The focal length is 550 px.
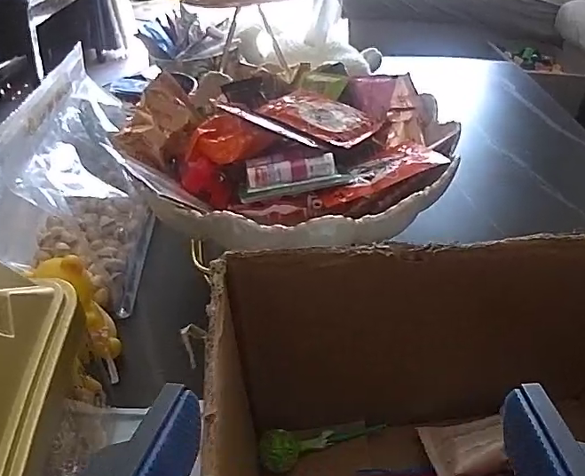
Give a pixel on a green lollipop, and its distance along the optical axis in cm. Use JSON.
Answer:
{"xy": [280, 449], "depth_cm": 29.5}

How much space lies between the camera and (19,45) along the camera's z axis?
162.8 centimetres

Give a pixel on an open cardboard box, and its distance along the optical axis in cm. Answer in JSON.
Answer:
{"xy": [321, 305], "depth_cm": 25.6}

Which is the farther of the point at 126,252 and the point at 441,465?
the point at 126,252

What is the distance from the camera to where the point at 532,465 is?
9.0 centimetres

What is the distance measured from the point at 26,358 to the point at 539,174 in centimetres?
56.1

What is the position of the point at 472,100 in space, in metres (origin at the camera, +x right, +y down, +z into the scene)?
(0.267, -0.208, 0.770)

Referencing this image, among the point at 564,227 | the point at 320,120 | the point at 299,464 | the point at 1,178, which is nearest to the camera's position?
the point at 299,464

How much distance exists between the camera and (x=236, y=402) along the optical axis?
0.777ft

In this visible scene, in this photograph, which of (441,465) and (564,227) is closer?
(441,465)

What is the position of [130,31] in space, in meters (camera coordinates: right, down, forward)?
(-0.763, -0.949, 2.331)

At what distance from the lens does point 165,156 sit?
43.6 centimetres

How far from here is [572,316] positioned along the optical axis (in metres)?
0.27

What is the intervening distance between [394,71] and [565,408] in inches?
26.77

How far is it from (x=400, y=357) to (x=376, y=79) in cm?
29.9

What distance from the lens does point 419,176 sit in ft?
1.27

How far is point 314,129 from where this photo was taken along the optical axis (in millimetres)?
443

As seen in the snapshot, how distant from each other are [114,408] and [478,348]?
0.24 m

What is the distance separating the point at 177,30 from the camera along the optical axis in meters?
0.76

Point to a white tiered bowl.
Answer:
(304,226)
